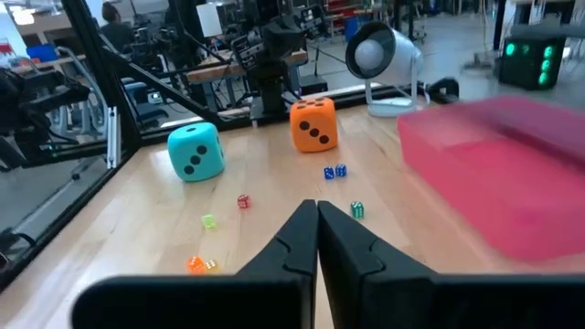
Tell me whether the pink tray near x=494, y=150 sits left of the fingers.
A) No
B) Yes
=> A) No
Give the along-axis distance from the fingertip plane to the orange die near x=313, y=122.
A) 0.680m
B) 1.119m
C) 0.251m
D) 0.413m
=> D) 0.413m
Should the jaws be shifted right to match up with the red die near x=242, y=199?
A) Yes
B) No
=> B) No
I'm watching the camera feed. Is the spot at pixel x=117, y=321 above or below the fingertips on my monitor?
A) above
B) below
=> B) below
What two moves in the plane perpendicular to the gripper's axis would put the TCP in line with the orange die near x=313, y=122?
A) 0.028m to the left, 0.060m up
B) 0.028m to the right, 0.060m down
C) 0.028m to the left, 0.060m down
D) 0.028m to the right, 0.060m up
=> B) 0.028m to the right, 0.060m down
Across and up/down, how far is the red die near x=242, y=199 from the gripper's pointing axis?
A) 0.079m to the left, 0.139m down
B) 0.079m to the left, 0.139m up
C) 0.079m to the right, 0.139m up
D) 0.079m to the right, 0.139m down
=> A) 0.079m to the left, 0.139m down
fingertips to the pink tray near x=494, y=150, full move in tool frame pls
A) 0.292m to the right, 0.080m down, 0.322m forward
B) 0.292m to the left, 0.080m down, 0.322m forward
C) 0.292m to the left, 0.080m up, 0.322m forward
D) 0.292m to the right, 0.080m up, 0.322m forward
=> A) 0.292m to the right, 0.080m down, 0.322m forward
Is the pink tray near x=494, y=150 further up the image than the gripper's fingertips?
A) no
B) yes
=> B) yes
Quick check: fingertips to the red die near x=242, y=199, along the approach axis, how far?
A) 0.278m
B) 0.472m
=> A) 0.278m
